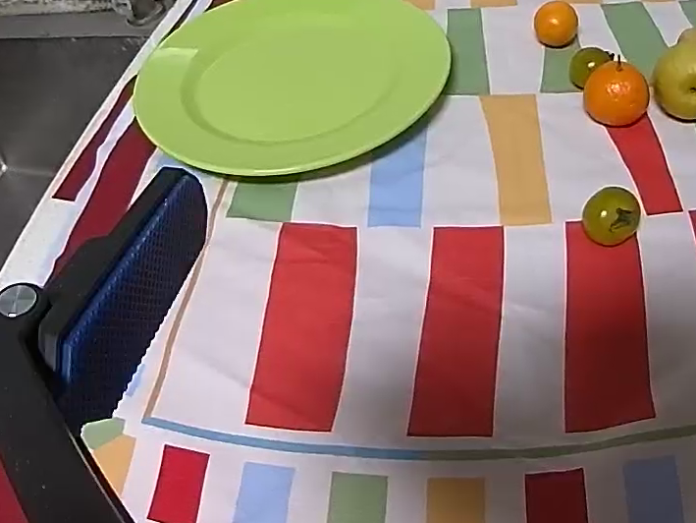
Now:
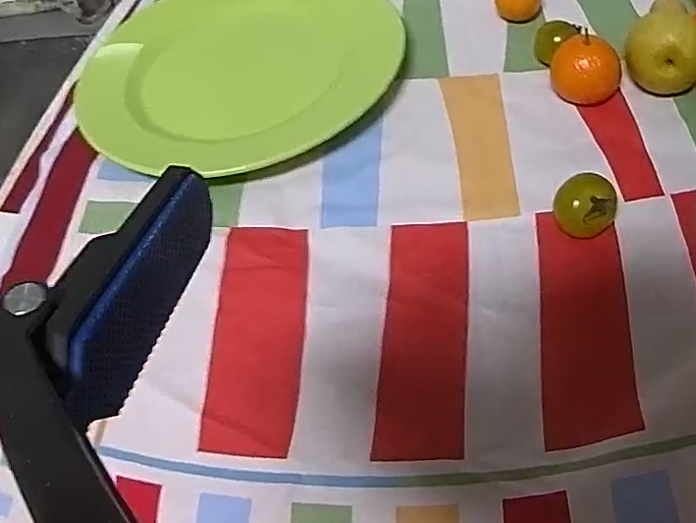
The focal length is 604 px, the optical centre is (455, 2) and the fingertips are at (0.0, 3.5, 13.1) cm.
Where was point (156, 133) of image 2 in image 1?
[212, 132]
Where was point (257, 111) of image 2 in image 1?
[309, 118]
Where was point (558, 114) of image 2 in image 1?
[589, 133]
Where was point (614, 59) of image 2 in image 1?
[642, 85]
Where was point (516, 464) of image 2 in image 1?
[539, 443]
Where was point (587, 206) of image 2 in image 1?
[613, 216]
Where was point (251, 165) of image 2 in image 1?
[303, 167]
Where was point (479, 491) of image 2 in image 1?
[504, 466]
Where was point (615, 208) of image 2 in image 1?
[638, 220]
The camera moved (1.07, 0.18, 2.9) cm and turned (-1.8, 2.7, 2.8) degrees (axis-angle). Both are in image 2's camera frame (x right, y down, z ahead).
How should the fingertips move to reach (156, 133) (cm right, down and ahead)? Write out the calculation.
Match in image 1: (212, 132)
Lens distortion: too large to triangulate
Estimated depth: about 31.6 cm
Right of the camera: about -17.4 cm
Down from the camera: about 7.6 cm
From the fingertips = (right, down, depth) - fingertips = (-17.4, 7.6, 31.6) - (0.0, 3.5, 13.1) = (-17.4, 4.1, 18.5) cm
Between the fingers? no
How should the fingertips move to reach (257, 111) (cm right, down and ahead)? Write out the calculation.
Match in image 1: (309, 118)
Lens distortion: too large to triangulate
Estimated depth: about 34.0 cm
Right of the camera: about -11.7 cm
Down from the camera: about 6.5 cm
From the fingertips = (right, down, depth) - fingertips = (-11.7, 6.5, 34.0) - (0.0, 3.5, 13.1) = (-11.7, 3.0, 20.9) cm
Between the fingers? no
